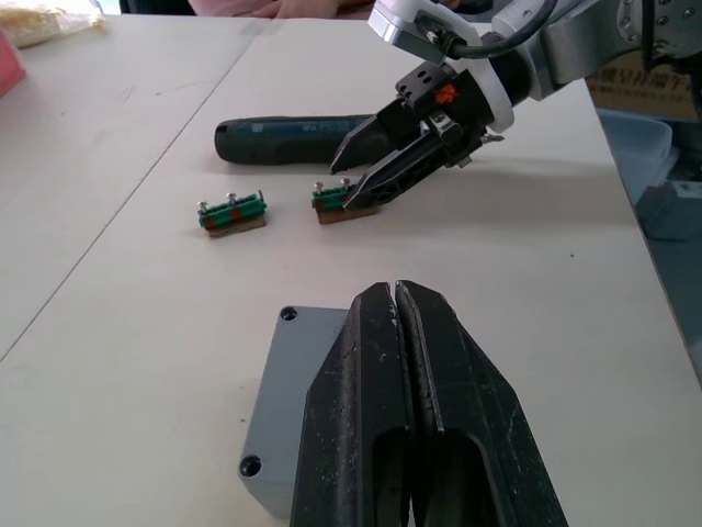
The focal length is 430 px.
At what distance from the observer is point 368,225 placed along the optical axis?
312 mm

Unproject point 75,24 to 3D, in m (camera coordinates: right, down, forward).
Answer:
(-0.367, -0.314, 0.571)

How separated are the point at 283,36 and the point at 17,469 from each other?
1.765 feet

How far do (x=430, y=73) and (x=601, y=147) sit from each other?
193 millimetres

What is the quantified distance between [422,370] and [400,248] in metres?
0.233

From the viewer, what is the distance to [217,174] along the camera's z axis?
0.365 meters

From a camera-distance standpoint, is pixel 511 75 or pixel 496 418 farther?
pixel 511 75

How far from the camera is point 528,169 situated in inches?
13.83

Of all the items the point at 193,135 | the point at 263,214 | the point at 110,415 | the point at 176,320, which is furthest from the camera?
the point at 193,135

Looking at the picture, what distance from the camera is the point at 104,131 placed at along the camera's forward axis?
428mm

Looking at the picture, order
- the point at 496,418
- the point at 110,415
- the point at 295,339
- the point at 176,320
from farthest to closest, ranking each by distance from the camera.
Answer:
the point at 176,320 → the point at 110,415 → the point at 295,339 → the point at 496,418

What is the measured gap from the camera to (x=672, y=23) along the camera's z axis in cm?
24.2

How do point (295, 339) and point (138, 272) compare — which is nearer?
point (295, 339)

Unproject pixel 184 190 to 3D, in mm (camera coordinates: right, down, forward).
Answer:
(-136, -58, 354)

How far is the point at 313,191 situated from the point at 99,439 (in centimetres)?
21.5

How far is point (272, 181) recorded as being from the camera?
354 millimetres

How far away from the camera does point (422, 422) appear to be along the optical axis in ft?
0.201

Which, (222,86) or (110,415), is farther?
(222,86)

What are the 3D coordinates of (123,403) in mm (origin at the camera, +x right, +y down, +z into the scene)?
(-124, 77, 233)

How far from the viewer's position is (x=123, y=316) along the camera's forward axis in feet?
0.895

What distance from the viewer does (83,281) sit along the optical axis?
295 millimetres

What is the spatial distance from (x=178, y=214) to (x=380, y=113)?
0.171 m

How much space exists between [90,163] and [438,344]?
1.383 ft
